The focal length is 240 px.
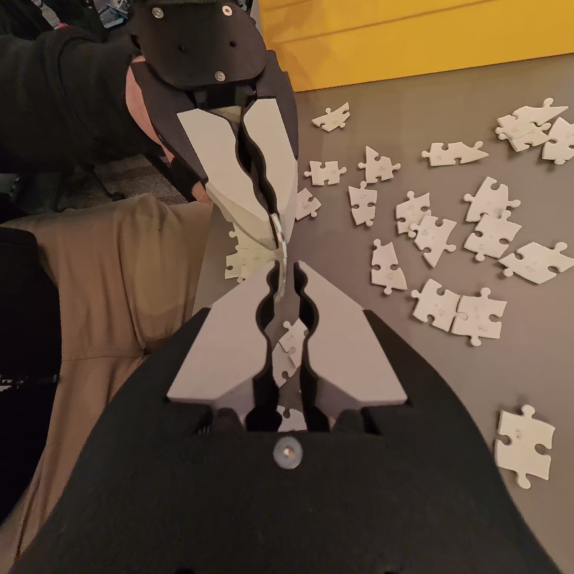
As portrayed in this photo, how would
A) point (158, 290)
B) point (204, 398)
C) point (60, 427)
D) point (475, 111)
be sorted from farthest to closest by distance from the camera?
point (158, 290), point (60, 427), point (475, 111), point (204, 398)

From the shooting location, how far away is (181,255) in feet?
1.074

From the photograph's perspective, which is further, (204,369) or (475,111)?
(475,111)

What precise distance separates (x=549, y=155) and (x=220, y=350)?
0.903 feet

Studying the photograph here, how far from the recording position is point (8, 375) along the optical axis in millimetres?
206

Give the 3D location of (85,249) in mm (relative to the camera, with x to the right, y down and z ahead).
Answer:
(-256, -48, 307)

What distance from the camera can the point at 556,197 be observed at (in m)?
0.177

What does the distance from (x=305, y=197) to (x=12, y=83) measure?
0.255 m

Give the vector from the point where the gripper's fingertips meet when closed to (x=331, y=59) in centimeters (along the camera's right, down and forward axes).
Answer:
(4.4, -21.6, 9.1)

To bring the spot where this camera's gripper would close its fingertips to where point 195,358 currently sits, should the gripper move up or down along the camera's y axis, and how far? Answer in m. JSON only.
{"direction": "down", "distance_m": 0.037}

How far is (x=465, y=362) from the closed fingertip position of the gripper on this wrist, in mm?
135

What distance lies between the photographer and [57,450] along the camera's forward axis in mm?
234

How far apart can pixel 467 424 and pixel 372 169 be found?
221 millimetres

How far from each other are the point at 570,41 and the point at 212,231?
1.152 ft

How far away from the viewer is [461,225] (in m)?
0.189

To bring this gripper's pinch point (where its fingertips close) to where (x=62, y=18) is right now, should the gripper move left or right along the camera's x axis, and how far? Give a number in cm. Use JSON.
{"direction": "left", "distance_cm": 151.3}

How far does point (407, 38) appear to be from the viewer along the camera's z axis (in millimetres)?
218

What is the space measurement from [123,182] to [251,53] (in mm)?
1689

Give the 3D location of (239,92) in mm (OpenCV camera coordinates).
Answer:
(-30, -123, 152)

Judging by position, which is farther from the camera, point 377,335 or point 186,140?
point 186,140

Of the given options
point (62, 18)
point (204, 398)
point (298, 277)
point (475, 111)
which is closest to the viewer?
point (204, 398)

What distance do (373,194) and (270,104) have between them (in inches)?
4.40

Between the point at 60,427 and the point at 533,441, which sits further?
the point at 60,427

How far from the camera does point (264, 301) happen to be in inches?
3.90

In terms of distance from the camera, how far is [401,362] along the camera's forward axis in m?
0.074

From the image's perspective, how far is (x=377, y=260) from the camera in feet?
0.640

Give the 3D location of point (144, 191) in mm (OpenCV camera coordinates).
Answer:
(-818, -550, 1383)
